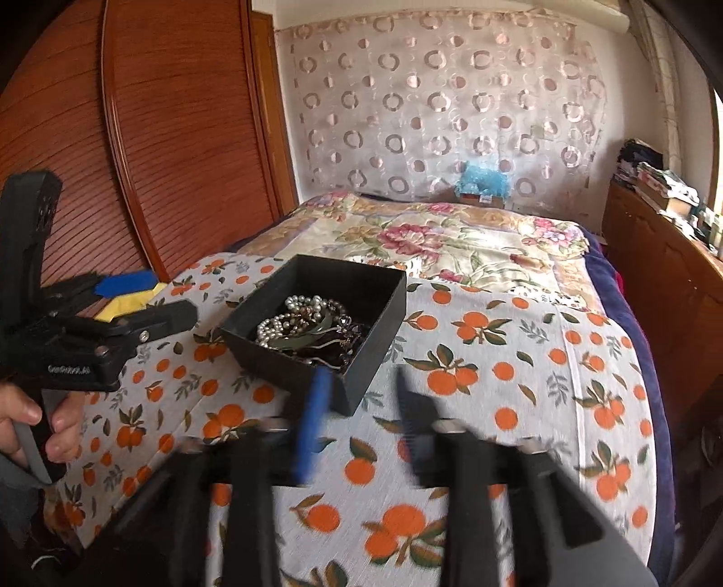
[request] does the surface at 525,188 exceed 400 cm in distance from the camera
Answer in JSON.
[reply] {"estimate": false}
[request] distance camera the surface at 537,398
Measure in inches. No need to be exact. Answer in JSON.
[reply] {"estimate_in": 8}
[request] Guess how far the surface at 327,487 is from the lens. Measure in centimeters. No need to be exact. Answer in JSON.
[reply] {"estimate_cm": 16}
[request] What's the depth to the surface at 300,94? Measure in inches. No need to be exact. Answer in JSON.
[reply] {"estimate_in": 66}
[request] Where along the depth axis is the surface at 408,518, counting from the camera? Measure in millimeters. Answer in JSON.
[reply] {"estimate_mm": 140}
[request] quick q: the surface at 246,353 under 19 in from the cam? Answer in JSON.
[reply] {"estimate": true}
